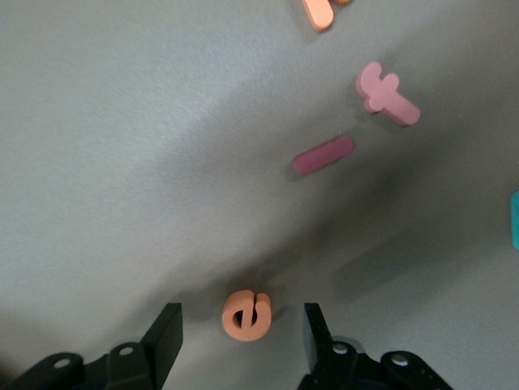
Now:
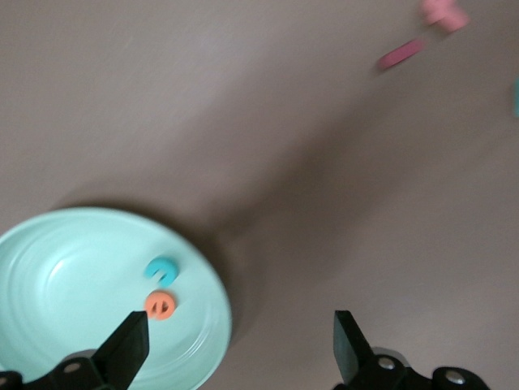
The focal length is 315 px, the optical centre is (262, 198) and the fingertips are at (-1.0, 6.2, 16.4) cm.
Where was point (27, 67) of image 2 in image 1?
out of view
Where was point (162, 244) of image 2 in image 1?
out of view
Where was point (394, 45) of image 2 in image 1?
[314, 140]
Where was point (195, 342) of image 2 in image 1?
out of view
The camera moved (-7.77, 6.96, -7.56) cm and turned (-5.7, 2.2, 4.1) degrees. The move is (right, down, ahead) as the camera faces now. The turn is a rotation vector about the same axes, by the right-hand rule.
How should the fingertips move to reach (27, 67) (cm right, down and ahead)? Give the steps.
Match in image 1: out of view, so can't triangulate
Depth by eye ≈ 21.2 cm
Right of the camera ≈ -16.0 cm
Down from the camera ≈ -8.9 cm
Offset = (right, down, depth) - fingertips = (-16.0, -8.9, 21.2) - (-1.0, 6.2, 16.4) = (-15.0, -15.1, 4.8) cm
Between the fingers? no
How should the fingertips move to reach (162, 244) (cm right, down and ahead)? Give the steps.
Match in image 1: out of view, so can't triangulate
Depth by eye ≈ 25.0 cm
Right of the camera = (x - centre x) × depth / focal length = (162 - 262) × 25.0 / 315 = -7.9 cm
Down from the camera = (y - centre y) × depth / focal length = (244 - 198) × 25.0 / 315 = 3.7 cm
Offset = (right, down, depth) - fingertips = (-7.9, 3.7, 25.0) - (-1.0, 6.2, 16.4) = (-6.9, -2.5, 8.6) cm
Between the fingers? no
